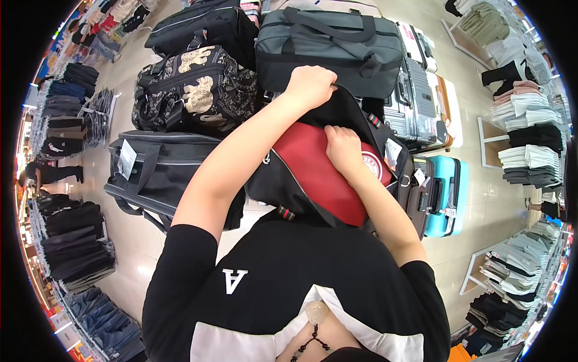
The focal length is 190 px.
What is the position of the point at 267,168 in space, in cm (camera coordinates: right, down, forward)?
(-6.5, -3.1, 39.2)

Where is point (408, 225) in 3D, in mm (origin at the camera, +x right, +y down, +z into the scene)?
(212, 80, 300)

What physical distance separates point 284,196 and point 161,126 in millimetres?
430

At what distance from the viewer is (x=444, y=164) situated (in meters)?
0.684

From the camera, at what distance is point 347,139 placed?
0.348m

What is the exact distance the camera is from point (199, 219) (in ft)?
0.672

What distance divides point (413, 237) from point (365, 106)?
56.1 cm

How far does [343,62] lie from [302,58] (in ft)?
0.382

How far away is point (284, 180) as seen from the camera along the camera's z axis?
385 mm

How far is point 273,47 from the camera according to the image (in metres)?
0.405

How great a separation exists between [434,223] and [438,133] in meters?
0.431

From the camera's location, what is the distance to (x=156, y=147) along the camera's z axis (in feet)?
1.030

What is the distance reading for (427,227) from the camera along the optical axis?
73.2cm

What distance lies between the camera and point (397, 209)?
313 millimetres

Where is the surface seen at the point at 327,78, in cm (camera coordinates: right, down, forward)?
(5.3, -18.1, 27.9)

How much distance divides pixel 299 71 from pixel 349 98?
11.9 cm

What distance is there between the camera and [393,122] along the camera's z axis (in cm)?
63.0
